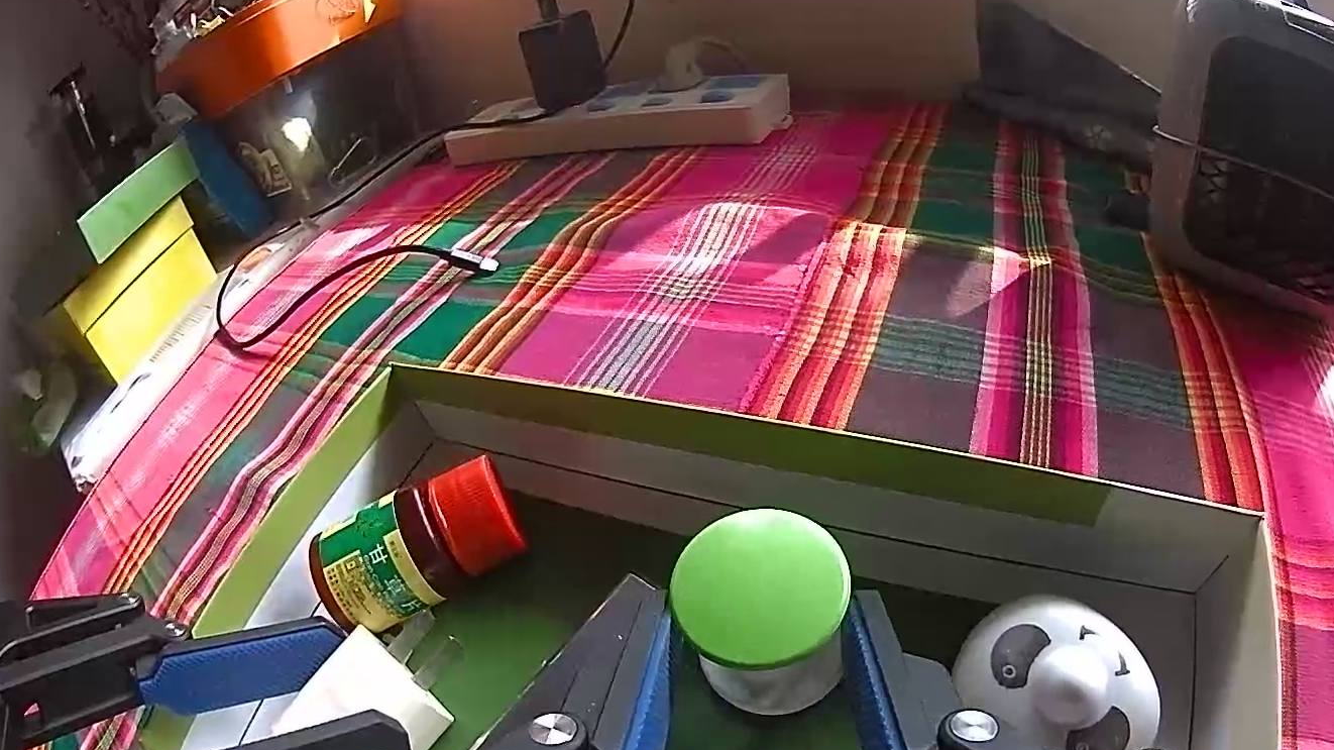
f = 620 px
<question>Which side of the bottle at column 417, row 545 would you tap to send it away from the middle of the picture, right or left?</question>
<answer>right</answer>
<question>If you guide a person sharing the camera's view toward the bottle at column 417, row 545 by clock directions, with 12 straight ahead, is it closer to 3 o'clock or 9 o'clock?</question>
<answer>9 o'clock</answer>
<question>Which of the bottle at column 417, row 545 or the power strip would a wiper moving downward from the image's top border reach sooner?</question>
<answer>the power strip</answer>
